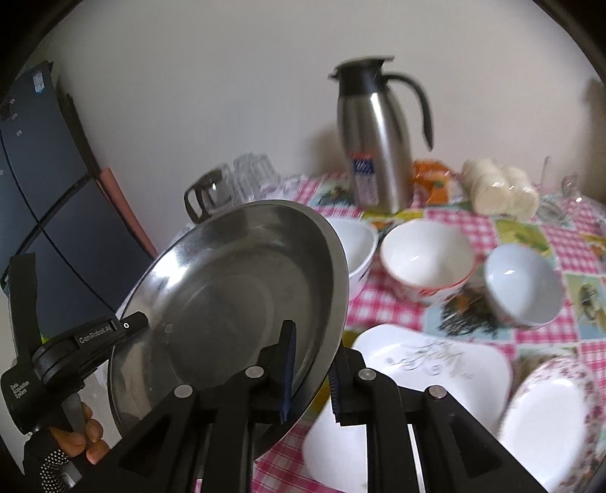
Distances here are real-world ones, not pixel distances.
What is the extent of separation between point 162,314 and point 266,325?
11.6 cm

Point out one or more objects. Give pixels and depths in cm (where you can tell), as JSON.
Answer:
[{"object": "strawberry bowl", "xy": [428, 262], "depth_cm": 28.7}, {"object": "checked tablecloth", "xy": [398, 311], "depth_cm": 26.2}, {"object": "steel plate", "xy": [227, 303], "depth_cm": 18.1}, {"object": "floral-rim dish", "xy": [549, 413]}, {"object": "small white bowl", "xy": [523, 284]}, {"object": "square white plate", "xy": [428, 364], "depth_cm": 19.7}]

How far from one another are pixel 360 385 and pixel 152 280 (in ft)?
0.730

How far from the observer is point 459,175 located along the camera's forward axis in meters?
0.400

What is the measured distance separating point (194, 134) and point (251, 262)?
2.353ft

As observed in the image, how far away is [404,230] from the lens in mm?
273

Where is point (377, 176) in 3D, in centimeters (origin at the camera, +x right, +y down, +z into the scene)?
(11.6, -14.8, 35.0)

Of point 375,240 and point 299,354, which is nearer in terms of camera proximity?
point 299,354

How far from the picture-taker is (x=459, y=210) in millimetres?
345

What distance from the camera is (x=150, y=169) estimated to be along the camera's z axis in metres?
0.832

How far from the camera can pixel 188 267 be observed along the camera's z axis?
0.701 ft

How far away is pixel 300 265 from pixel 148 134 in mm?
999

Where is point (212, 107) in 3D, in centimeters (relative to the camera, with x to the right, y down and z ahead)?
(-29.1, -49.0, 54.8)

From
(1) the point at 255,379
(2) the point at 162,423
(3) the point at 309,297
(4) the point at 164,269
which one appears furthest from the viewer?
(4) the point at 164,269

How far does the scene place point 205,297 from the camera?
19.2 cm

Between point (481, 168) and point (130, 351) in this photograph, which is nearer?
point (130, 351)

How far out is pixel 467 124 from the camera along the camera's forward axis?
359 millimetres

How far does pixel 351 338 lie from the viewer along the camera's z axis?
25.6cm
